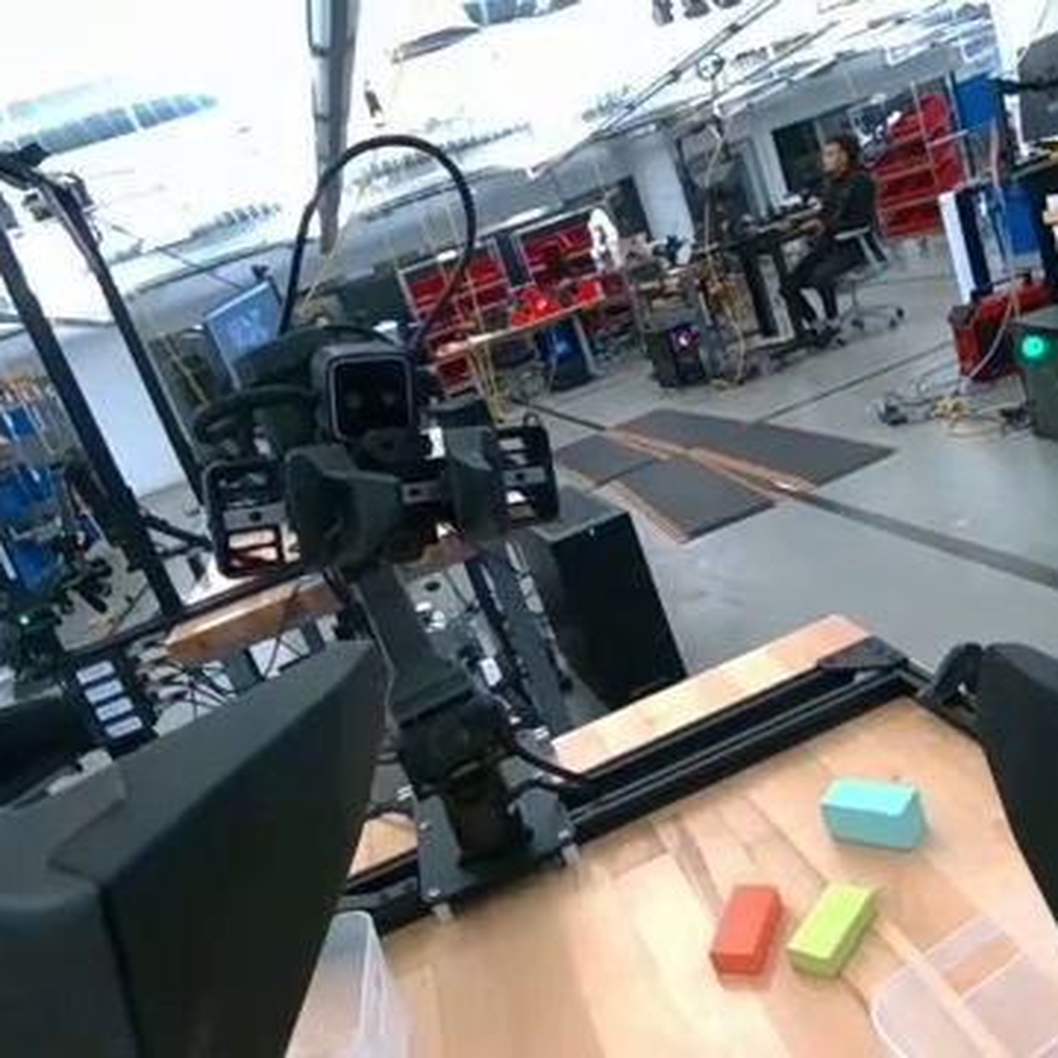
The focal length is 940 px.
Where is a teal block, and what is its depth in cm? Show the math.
Pixel: (871, 809)
Opposite edges: (823, 808), (925, 819)
Apparent size = √((925 − 823)² + (819 − 808)²) = 103 px
True size ≈ 6.7 cm
Distance = focal length × true size ÷ apparent size = 940 × 6.7 ÷ 103 = 61.1 cm
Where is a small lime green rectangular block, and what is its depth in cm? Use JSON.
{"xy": [830, 930], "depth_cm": 55.8}
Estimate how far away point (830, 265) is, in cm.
586.2
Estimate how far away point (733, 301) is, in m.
6.052
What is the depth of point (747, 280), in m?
5.942
